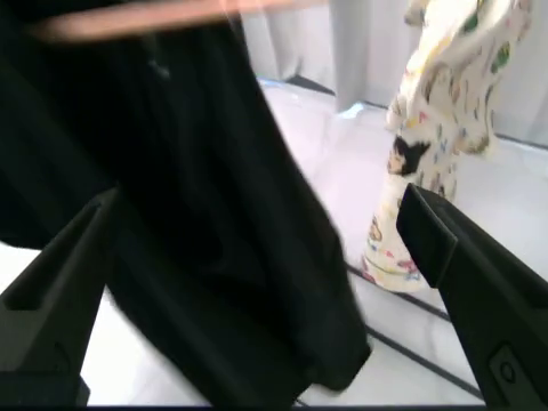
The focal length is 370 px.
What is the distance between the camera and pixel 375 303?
1100 millimetres

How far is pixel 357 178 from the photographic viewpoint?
1372mm

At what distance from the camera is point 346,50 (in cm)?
139.4

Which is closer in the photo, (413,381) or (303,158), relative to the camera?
(413,381)

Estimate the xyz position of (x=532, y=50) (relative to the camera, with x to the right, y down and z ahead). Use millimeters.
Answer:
(725, -437, 1116)

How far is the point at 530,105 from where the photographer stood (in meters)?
1.230

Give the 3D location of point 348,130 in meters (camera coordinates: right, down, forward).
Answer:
(0.292, -0.299, 1.517)

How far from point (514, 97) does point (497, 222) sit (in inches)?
15.99

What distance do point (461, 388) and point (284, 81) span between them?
1368 mm

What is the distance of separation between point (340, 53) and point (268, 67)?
0.435 metres

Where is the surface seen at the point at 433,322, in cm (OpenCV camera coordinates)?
(42.6, 31.7, 104.3)

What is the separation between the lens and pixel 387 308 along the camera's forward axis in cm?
108.6

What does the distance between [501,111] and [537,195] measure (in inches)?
12.03

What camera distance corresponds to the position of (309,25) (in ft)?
4.835

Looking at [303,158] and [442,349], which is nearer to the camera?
[442,349]

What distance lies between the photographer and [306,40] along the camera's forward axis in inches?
61.06

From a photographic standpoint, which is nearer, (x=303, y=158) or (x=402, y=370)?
(x=402, y=370)

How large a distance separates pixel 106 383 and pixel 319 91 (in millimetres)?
1396

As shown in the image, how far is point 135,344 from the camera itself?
3.671 ft

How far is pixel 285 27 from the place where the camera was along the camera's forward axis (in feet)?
5.113

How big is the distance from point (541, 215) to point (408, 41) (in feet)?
2.244
